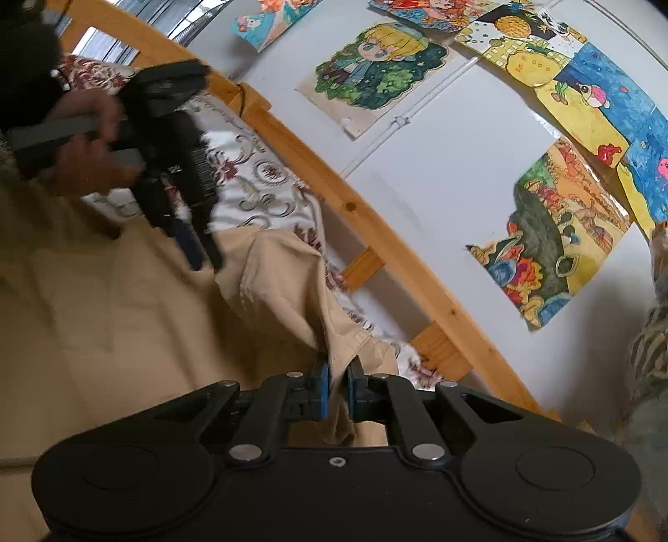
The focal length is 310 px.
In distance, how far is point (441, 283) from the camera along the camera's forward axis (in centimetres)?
57.7

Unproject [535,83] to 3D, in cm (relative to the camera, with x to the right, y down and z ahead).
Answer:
(47.0, -48.8, 50.9)

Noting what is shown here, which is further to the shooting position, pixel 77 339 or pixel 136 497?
pixel 77 339

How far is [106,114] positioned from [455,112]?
68.2 centimetres

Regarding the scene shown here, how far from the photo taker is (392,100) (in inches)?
25.53

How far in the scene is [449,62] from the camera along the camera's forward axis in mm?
593

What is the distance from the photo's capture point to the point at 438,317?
0.556 m

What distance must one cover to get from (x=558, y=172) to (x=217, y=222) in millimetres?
694

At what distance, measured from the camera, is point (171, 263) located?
296 mm

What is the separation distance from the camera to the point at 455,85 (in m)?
0.594

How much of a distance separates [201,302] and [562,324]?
0.658m

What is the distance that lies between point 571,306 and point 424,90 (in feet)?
1.957

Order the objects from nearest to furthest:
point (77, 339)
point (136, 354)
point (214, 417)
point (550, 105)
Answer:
point (214, 417)
point (77, 339)
point (136, 354)
point (550, 105)

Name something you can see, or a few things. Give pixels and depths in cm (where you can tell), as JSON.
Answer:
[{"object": "wooden bed rail", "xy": [355, 209], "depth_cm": 61.3}, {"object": "sheet", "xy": [259, 188], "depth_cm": 54.6}, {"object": "tan garment", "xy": [292, 284]}]

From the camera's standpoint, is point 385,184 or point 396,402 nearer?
point 396,402

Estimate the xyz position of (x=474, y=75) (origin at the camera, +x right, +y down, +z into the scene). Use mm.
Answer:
(333, -516, 574)

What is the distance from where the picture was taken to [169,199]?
261 millimetres

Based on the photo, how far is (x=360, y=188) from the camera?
68.1 cm
